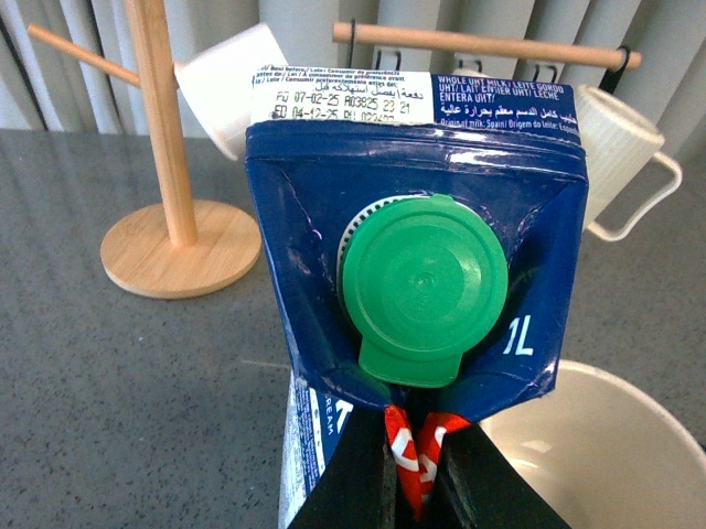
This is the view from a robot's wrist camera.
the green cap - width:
2.9 cm
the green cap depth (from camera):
7.6 cm
